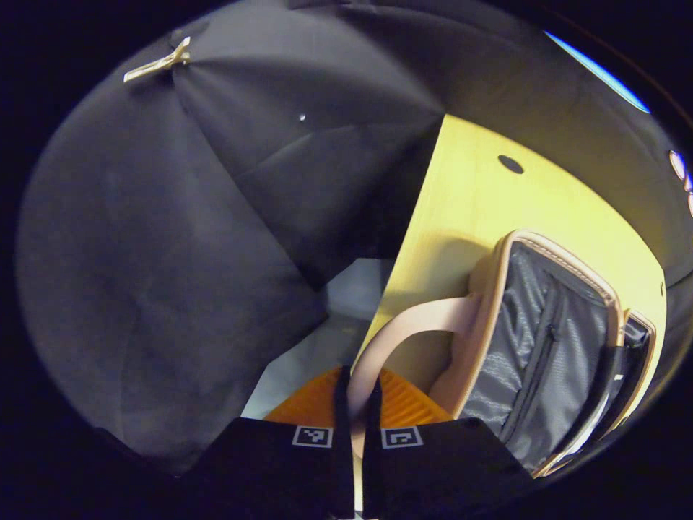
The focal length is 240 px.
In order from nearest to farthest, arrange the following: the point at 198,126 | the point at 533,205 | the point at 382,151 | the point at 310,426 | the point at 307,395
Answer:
1. the point at 310,426
2. the point at 307,395
3. the point at 198,126
4. the point at 533,205
5. the point at 382,151

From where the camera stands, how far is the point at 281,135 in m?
0.304

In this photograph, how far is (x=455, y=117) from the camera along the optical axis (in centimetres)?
37.3

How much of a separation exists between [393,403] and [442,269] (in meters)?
0.172

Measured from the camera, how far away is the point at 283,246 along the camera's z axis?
464 mm

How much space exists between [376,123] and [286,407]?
46.8 centimetres

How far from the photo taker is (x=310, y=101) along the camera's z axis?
0.275 m

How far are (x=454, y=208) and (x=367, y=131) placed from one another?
252 mm

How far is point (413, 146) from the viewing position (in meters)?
0.438

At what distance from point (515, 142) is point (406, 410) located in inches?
21.88

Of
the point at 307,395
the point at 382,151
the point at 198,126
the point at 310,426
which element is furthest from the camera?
the point at 382,151

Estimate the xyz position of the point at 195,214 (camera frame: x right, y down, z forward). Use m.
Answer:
(-0.216, -0.073, 0.276)

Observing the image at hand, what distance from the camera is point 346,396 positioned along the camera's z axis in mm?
96

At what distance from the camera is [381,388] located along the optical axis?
102 millimetres

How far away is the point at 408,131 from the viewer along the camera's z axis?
397mm

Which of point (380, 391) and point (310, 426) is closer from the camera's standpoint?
point (310, 426)

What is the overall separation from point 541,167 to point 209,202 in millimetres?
608

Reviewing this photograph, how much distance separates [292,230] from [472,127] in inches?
17.65

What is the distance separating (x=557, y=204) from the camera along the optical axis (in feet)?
0.934

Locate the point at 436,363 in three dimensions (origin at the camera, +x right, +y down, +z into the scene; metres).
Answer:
(0.074, 0.100, 0.170)

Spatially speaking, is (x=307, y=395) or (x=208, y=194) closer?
(x=307, y=395)

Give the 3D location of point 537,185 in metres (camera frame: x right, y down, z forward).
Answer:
(0.341, -0.158, 0.297)
